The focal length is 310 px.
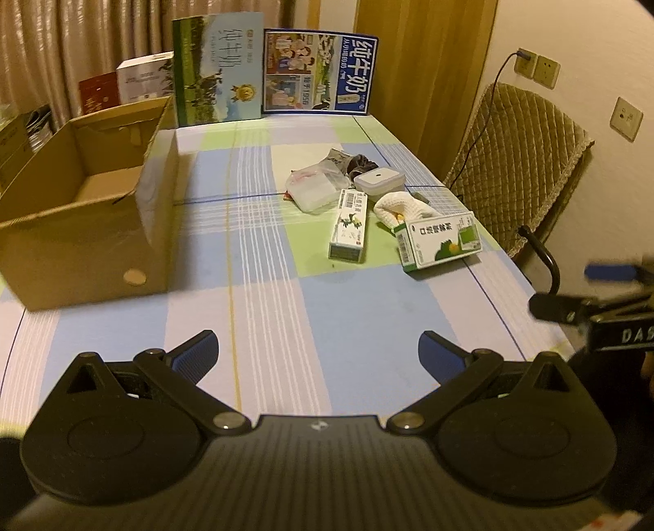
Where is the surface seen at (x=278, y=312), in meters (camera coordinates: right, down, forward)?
(-0.042, 0.055, 0.309)

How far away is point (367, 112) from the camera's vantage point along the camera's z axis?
75.9 centimetres

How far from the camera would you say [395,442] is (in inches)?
2.08

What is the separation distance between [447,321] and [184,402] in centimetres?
30.8

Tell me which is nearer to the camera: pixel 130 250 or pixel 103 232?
pixel 103 232

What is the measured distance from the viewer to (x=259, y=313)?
0.306 m

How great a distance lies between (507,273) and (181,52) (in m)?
0.747

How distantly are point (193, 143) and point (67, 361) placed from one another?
1.639 ft

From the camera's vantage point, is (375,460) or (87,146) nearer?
(375,460)

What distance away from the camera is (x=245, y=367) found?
26.0 cm

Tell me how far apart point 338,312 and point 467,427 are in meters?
0.264

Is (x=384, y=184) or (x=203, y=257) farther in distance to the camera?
(x=384, y=184)

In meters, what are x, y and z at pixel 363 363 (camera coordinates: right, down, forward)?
(0.041, 0.099, 0.274)

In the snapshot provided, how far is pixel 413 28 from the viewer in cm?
68.4

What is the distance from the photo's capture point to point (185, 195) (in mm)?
441

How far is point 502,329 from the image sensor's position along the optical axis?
306 mm

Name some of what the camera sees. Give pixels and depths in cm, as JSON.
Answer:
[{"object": "lidded tub", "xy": [379, 179], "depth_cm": 42.8}, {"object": "plastic bag", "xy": [312, 188], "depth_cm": 45.6}, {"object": "counter", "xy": [261, 293], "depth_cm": 32.4}, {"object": "green carton", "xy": [217, 67], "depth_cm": 55.8}, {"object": "open cardboard box", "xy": [88, 204], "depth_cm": 20.1}, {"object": "white cloth", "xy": [402, 209], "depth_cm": 39.7}]

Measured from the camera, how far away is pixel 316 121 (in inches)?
27.41
